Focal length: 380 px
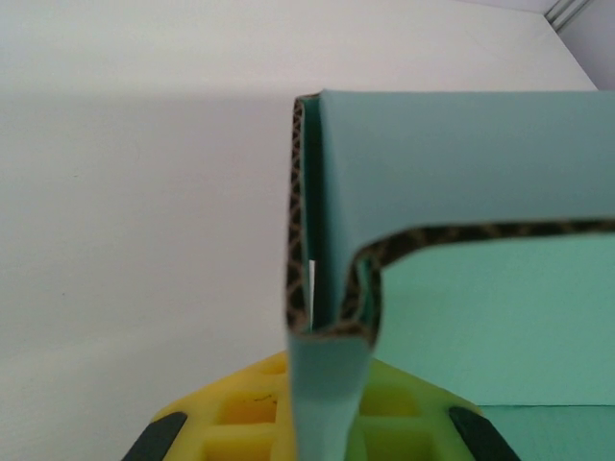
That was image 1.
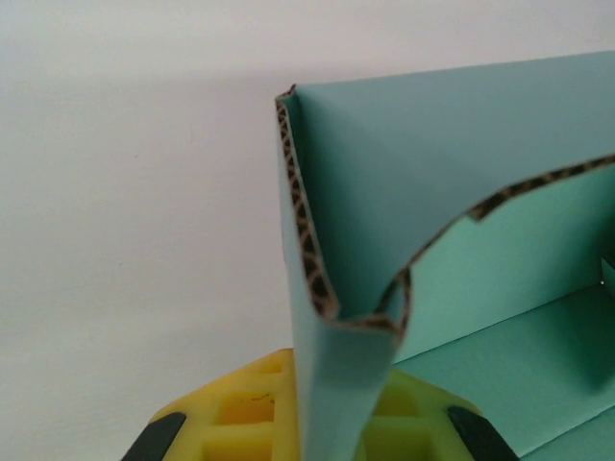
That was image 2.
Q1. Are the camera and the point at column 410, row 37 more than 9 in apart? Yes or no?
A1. yes

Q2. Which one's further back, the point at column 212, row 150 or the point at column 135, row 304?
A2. point at column 212, row 150

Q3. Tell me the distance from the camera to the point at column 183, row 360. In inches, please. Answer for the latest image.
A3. 8.7

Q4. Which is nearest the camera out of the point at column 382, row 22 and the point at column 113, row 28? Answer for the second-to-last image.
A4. point at column 113, row 28

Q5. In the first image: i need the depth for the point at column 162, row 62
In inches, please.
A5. 12.4

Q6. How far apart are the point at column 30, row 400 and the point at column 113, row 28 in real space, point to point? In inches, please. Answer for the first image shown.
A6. 11.2

